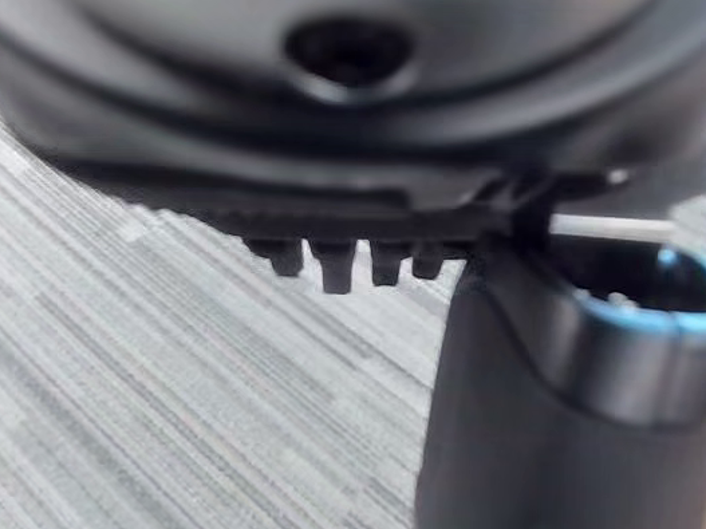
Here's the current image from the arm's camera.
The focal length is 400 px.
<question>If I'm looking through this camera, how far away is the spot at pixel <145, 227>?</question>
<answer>About 61 centimeters.</answer>
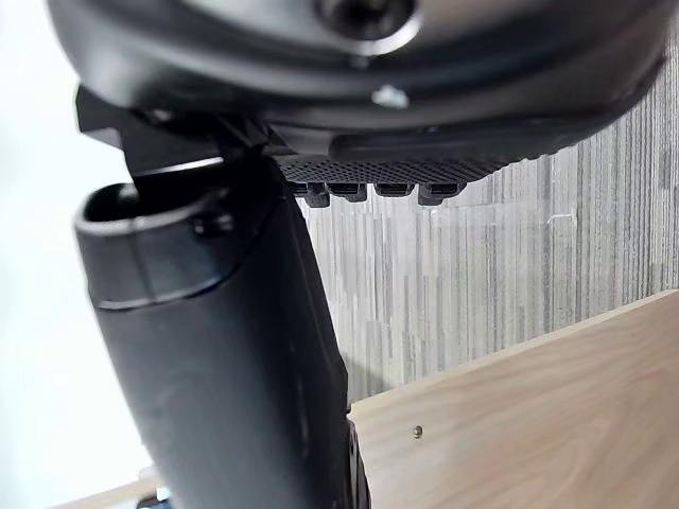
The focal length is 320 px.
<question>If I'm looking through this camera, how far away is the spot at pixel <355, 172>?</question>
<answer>About 8 centimeters.</answer>
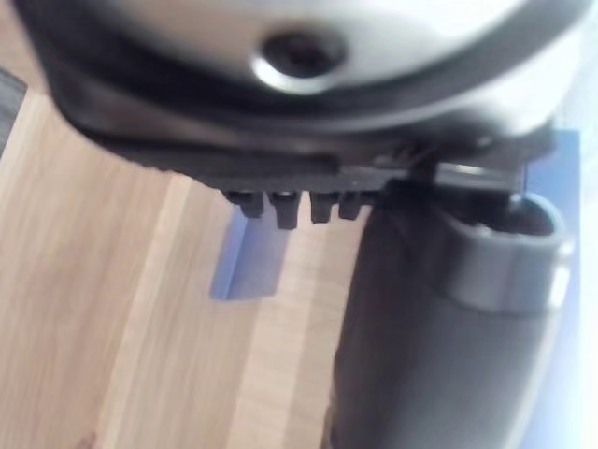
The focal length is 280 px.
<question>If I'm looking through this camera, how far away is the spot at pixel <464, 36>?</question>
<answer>About 4 centimeters.</answer>
